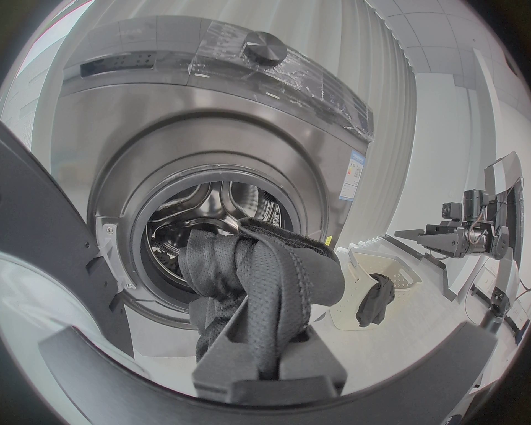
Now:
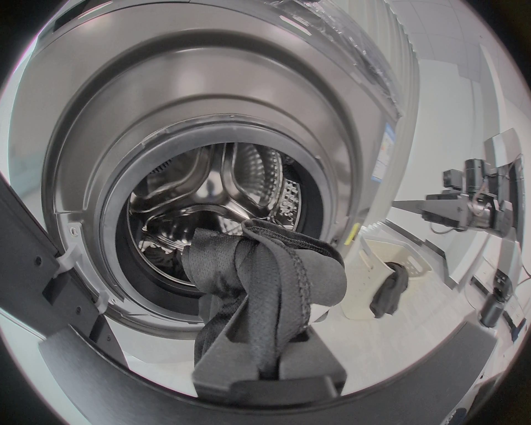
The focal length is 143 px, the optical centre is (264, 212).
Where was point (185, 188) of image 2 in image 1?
[190, 204]
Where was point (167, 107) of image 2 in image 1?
[180, 160]
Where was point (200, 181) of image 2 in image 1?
[203, 199]
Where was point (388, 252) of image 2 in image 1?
[379, 265]
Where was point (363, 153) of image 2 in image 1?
[326, 180]
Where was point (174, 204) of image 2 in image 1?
[180, 217]
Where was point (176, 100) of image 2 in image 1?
[185, 155]
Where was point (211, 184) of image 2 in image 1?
[212, 201]
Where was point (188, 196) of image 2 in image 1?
[192, 210]
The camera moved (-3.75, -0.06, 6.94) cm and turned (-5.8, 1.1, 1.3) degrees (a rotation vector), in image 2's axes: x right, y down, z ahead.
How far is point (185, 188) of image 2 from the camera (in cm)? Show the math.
In image 1: (190, 204)
Lens distortion: too large to triangulate
Depth ≈ 36.3 cm
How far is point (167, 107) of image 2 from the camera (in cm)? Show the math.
In image 1: (180, 160)
Lens distortion: too large to triangulate
Depth ≈ 7.8 cm
